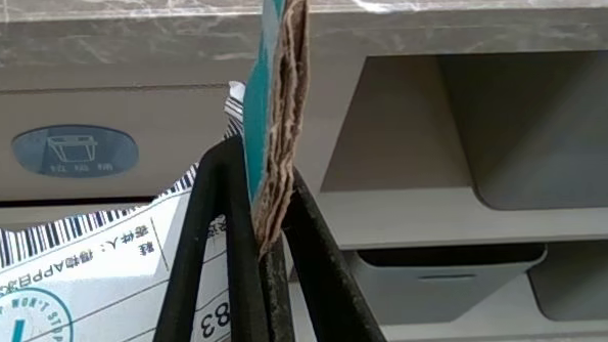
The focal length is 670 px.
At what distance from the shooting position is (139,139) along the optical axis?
1.695 ft

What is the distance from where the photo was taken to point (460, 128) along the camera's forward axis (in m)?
0.857

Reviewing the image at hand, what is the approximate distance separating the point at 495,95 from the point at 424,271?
270mm

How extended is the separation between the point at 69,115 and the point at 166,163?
11.8 centimetres

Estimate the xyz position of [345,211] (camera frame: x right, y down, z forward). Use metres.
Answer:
(0.046, 0.047, 0.793)

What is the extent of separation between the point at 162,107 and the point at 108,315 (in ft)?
1.203

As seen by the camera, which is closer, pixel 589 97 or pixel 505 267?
pixel 589 97

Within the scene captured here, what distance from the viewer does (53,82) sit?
42.1 centimetres

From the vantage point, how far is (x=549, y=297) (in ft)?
3.855

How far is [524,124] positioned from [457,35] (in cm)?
33.5

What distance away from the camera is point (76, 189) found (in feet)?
1.930

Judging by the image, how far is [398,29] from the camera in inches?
15.01

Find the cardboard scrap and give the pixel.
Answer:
(276, 65)

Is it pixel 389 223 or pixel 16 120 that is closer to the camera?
pixel 16 120

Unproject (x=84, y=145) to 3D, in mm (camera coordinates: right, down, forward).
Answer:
(-175, -20, 509)

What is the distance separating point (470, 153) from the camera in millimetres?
833

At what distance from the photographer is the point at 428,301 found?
3.417ft

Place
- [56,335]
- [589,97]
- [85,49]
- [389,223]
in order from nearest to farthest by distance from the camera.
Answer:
1. [56,335]
2. [85,49]
3. [589,97]
4. [389,223]
